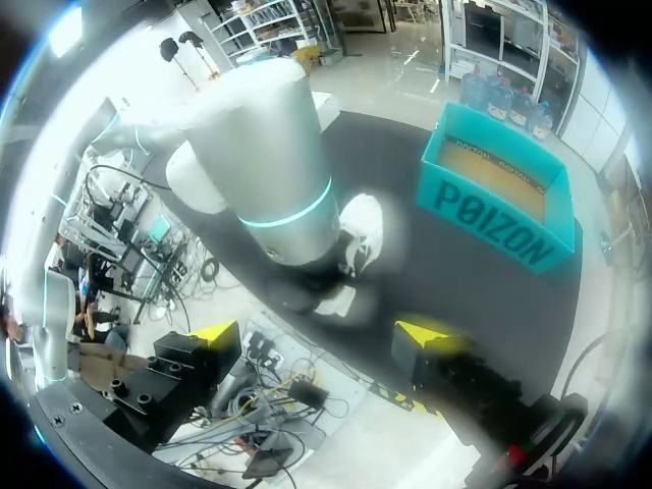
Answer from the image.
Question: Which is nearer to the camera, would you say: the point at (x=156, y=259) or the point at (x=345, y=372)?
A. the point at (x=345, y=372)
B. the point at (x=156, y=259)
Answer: A

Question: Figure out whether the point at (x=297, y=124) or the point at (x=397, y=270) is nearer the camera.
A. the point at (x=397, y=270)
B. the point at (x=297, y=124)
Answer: B

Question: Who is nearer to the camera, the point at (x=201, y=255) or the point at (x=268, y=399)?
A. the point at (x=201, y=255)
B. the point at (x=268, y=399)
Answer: B

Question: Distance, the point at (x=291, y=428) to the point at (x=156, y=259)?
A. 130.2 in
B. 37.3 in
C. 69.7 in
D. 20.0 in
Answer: C

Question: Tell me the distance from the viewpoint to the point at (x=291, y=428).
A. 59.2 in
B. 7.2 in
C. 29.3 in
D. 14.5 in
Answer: C

